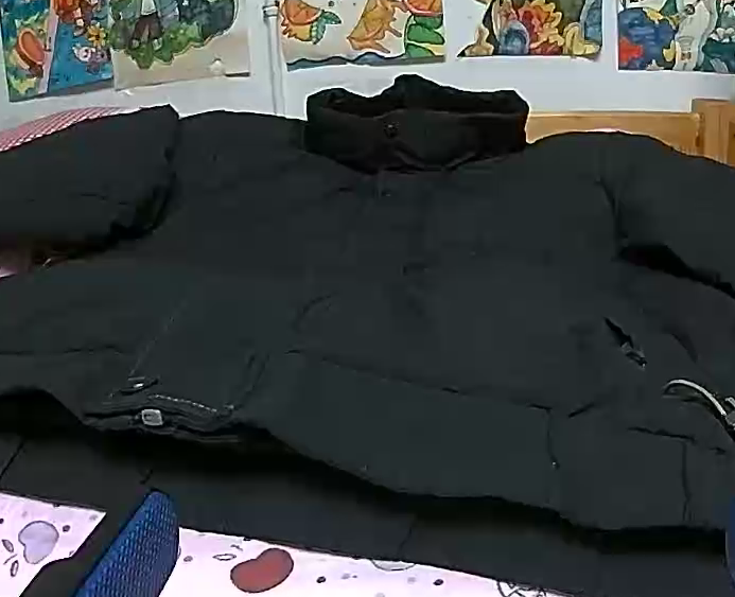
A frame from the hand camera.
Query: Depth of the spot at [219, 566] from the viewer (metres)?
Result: About 0.195m.
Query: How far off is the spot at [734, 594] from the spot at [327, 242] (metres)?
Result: ~0.440m
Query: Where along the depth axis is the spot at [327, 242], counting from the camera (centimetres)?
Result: About 55.7cm.
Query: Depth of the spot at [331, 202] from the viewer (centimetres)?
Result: It's roughly 63.7cm from the lens.
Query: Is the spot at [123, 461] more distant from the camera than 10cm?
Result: yes
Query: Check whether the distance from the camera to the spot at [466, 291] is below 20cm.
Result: no
